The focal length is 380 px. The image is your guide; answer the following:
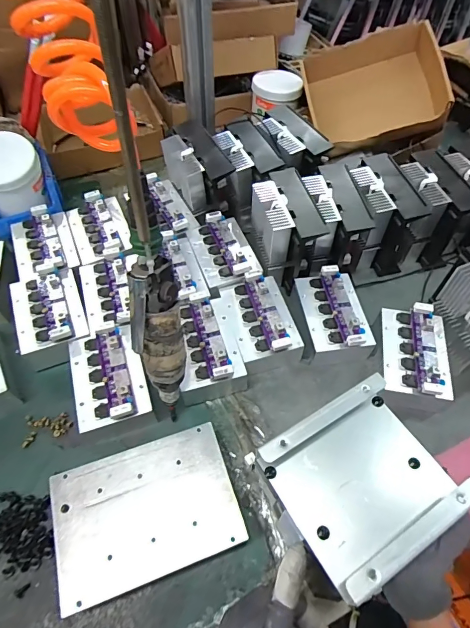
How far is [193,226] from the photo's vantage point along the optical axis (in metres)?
0.587

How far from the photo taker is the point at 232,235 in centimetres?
56.7

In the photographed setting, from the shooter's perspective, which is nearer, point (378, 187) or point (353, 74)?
point (378, 187)

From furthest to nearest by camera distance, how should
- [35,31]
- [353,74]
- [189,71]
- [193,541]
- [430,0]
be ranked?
[430,0] > [353,74] > [189,71] > [193,541] > [35,31]

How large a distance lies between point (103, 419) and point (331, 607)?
32.7 cm

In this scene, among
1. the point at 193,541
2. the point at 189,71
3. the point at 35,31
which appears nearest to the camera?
the point at 35,31

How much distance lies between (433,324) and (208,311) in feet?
0.951

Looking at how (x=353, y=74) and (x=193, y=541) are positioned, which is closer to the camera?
(x=193, y=541)

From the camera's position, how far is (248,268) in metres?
0.525

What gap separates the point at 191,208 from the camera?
60.5 centimetres

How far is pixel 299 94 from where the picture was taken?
2.341 feet

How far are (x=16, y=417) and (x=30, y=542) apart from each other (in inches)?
5.53

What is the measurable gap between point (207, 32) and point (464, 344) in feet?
1.801

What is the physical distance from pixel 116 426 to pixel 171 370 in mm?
138

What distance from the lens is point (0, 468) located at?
1.412ft

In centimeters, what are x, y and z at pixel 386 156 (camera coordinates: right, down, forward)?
(22.4, -23.2, 56.4)

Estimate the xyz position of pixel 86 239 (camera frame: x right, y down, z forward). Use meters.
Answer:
(-0.219, -0.109, 0.571)

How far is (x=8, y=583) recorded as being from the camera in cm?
36.9

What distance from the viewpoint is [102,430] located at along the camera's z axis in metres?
0.457

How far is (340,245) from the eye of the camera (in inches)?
20.15

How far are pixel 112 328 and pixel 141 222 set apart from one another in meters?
0.224

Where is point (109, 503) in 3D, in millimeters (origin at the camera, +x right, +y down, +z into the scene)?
(-122, 184, 369)

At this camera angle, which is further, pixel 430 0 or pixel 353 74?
pixel 430 0
